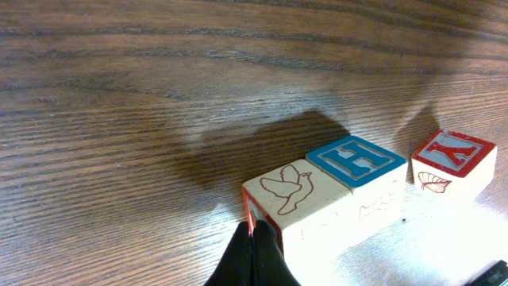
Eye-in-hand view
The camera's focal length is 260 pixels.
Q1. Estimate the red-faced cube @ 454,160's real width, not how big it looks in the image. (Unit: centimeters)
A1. 4.6 centimetres

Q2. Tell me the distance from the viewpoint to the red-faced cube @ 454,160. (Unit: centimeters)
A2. 14.4 centimetres

